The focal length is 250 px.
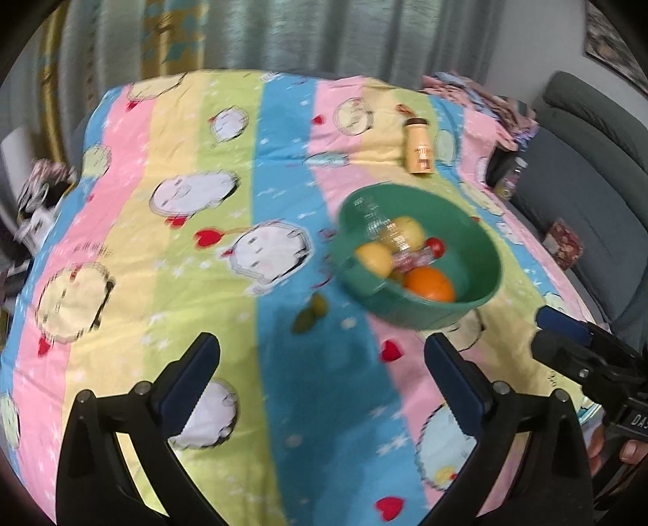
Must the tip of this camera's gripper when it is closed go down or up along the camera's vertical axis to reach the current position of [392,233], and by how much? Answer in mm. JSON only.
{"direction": "up", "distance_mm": 71}

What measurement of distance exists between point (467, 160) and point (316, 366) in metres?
0.744

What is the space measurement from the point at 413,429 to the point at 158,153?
0.627 meters

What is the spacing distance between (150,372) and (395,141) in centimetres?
64.5

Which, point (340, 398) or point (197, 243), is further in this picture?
point (197, 243)

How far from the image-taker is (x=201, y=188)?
39.0cm

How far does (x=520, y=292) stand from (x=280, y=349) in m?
0.388

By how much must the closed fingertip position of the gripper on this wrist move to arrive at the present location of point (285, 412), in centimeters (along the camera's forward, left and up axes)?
(5.2, 3.3, -9.2)

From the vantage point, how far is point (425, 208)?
0.334 meters

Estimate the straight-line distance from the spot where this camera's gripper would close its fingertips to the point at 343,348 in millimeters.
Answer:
115

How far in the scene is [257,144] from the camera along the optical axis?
47.9cm

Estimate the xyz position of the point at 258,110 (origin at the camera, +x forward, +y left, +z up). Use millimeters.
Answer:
(438, 140, 326)

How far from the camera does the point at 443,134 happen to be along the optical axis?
0.574 metres

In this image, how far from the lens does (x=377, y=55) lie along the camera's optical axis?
73.9cm

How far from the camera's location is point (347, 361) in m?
0.224

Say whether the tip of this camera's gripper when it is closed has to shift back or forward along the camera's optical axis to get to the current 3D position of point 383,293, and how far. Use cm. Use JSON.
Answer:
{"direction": "forward", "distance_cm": 8.3}

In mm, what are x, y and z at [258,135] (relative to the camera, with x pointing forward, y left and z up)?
(468, 143, 277)

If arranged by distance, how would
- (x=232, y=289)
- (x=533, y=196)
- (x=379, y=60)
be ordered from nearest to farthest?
(x=232, y=289), (x=533, y=196), (x=379, y=60)

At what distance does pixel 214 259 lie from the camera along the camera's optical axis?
0.945ft

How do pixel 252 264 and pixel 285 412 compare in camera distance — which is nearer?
pixel 285 412

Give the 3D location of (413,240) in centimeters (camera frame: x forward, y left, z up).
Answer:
(29.7, -11.1, 2.9)

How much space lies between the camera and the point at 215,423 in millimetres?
162

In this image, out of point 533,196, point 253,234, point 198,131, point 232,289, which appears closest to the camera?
point 232,289

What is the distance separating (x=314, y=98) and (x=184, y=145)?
0.304 m

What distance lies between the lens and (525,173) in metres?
0.561

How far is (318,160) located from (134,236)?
41.3cm

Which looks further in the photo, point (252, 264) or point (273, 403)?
point (252, 264)
